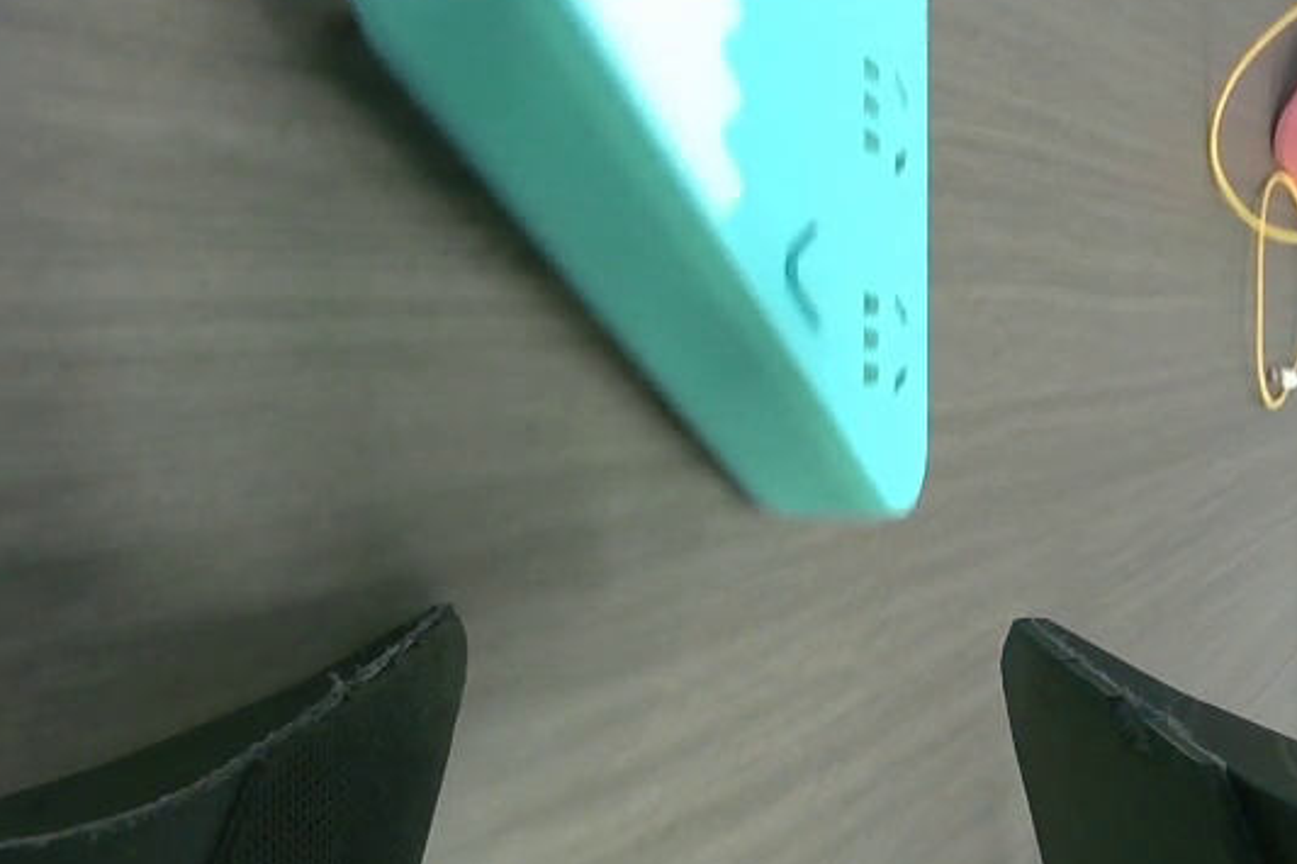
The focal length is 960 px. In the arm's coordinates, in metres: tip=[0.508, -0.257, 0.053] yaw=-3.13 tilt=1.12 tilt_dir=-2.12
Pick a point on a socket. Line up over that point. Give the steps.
Socket: pixel (692, 101)
Spot straight below the gripper: (591, 613)
Error right in the image ≈ -0.022 m, ignoring height (the point only appears right of the landing spot because of the viewpoint)
Error up in the image ≈ 0.072 m
Image right, in the arm's axes = (cos(yaw), sin(yaw)) = (cos(-3.13), sin(-3.13)) = (-1.000, -0.012)
Image up, in the arm's axes = (-sin(yaw), cos(yaw)) = (0.012, -1.000)
Move = error right · image right + error up · image up = -0.022 · (-1.000, -0.012) + 0.072 · (0.012, -1.000) = (0.023, -0.072) m
Goal = tip + move = (0.508, -0.257) + (0.023, -0.072) = (0.531, -0.329) m
Length of the move = √(0.023² + (-0.072)²) = 0.076 m
Lined up before moving (within 0.02 m)? 0.076 ≥ 0.02, so no
